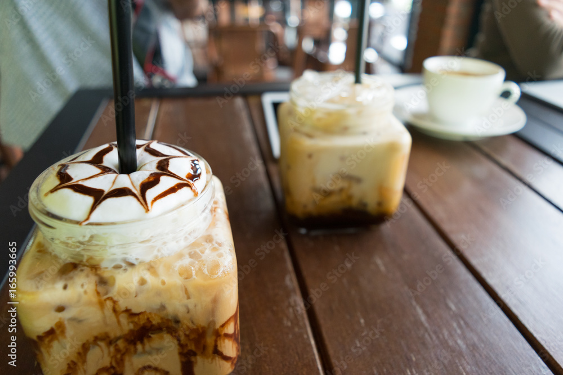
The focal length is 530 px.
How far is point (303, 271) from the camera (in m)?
0.377
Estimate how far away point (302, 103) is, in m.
0.386
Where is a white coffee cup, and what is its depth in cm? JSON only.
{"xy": [463, 87], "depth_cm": 51.9}
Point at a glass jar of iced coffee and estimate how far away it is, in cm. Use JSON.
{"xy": [341, 150], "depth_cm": 37.7}
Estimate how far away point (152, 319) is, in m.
0.289
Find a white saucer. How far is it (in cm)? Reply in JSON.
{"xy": [470, 131], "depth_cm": 53.7}
